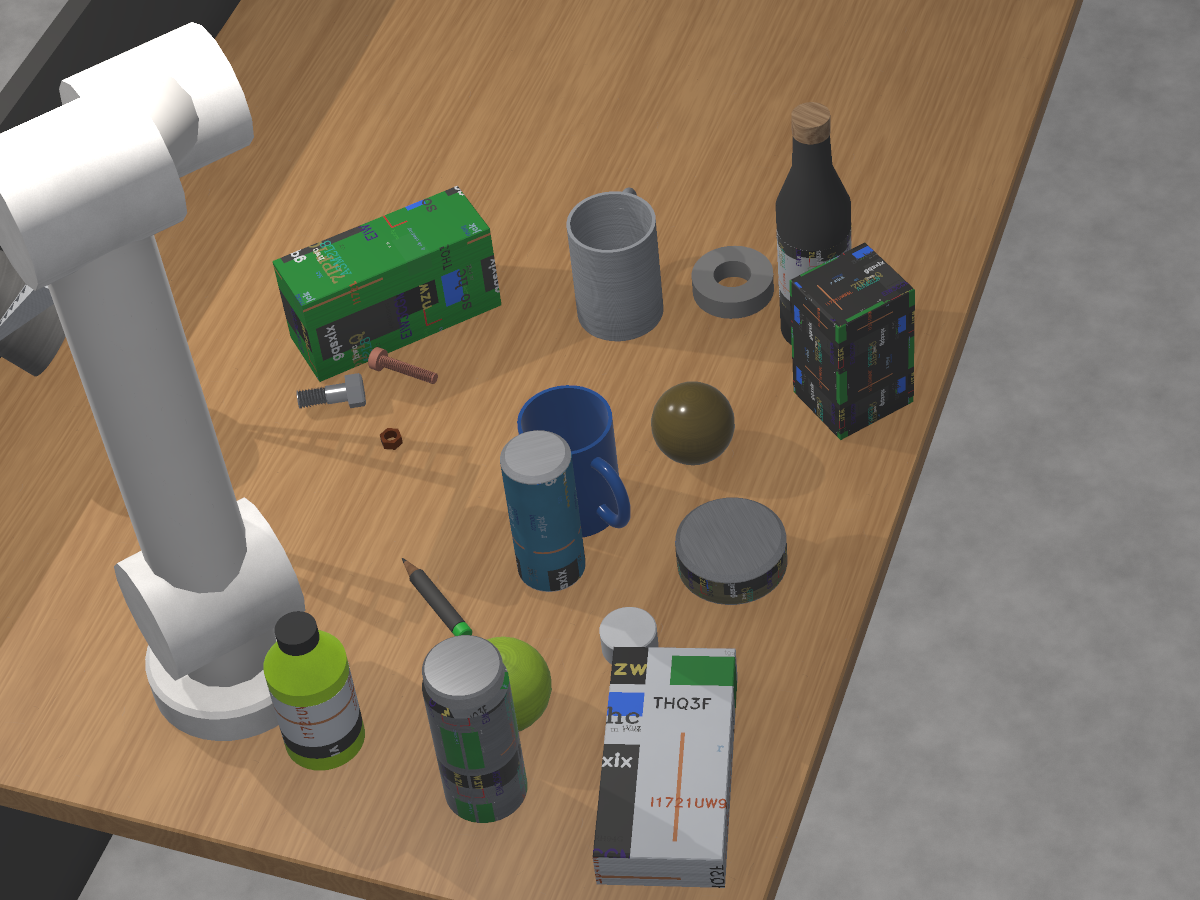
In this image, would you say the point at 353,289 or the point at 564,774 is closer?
the point at 564,774

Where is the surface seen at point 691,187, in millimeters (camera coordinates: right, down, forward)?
(81, -232, 2298)

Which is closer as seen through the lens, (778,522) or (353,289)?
(778,522)

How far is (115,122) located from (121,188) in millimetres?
41

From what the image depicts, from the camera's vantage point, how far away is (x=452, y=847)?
1850mm

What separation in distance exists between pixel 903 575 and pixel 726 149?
0.628 metres

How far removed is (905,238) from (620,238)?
9.84 inches

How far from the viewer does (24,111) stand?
218.3 cm

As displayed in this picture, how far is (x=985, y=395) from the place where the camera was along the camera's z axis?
292.7 centimetres

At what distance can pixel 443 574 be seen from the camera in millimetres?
2021

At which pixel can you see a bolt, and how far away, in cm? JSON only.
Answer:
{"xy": [335, 393], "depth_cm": 213.7}

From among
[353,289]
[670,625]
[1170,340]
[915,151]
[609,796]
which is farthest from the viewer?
[1170,340]

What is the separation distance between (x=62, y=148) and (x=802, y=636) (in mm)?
685

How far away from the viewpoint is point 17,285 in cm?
203.9

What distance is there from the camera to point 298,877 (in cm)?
186.8

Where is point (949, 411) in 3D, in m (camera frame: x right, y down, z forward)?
(0.393, -0.043, 2.915)

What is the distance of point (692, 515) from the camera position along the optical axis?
1.995m

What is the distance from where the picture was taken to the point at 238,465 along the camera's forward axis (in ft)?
6.944
